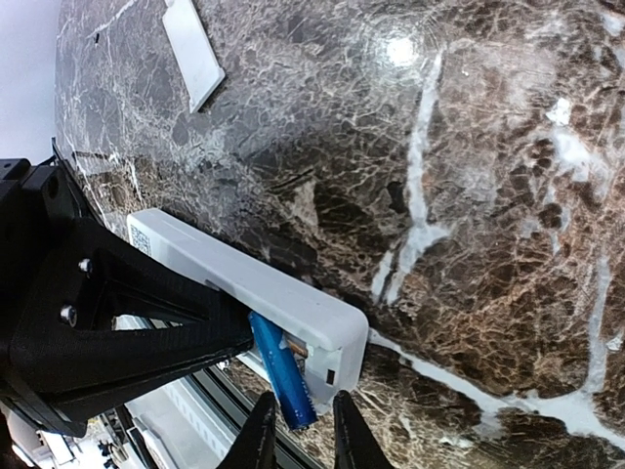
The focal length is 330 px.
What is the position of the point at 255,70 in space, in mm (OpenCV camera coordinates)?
(-17, -58, 108)

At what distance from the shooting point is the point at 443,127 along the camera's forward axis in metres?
0.072

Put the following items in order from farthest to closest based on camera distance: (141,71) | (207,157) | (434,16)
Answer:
(141,71) → (207,157) → (434,16)

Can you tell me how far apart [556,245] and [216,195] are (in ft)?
0.414

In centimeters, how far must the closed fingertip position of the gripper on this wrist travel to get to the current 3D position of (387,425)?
3.8

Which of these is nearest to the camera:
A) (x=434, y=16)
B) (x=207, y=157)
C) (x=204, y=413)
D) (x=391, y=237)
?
(x=434, y=16)

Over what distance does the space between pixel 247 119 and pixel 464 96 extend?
0.077m

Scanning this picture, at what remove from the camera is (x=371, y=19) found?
75mm

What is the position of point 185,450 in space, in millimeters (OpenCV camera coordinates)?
(-142, 258, 327)

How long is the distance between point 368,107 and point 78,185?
412mm

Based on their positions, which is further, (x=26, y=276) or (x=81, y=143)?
(x=81, y=143)

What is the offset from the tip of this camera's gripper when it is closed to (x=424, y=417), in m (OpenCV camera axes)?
(0.040, 0.009, 0.002)

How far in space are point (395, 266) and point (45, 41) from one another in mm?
642

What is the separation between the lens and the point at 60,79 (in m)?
0.378

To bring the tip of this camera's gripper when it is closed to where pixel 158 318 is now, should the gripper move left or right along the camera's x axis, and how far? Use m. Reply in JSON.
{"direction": "left", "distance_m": 0.060}

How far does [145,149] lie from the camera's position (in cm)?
18.6

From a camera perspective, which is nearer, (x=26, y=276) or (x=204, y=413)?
(x=26, y=276)

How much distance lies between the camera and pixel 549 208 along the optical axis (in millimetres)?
60

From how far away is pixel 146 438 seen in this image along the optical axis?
0.441 metres

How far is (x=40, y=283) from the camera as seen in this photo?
0.273 feet

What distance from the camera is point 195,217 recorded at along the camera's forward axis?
15.9 centimetres

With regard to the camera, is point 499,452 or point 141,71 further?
point 141,71

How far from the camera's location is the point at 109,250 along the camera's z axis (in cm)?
10.9

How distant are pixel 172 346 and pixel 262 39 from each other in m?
0.106

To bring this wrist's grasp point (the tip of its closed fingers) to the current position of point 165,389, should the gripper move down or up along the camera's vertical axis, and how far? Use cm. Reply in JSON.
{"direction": "down", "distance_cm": 9.7}

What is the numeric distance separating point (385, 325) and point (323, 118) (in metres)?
0.065

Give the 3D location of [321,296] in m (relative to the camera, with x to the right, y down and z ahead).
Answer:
(0.006, 0.019, 0.105)
